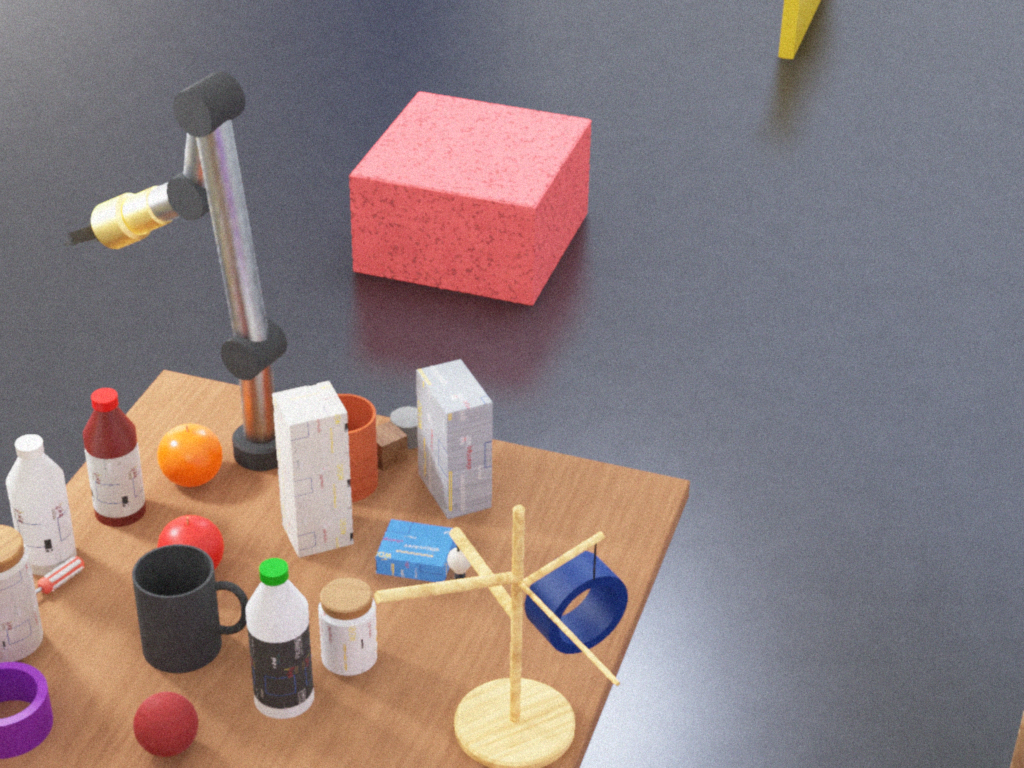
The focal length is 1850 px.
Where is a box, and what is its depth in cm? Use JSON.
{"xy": [454, 438], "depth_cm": 220.9}
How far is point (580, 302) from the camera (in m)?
3.880
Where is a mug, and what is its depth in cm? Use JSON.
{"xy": [182, 618], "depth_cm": 200.9}
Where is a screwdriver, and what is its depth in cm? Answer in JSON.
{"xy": [60, 575], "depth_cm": 215.8}
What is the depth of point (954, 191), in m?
4.286
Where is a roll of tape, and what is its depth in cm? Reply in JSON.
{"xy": [589, 613], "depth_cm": 200.7}
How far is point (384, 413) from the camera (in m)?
3.552
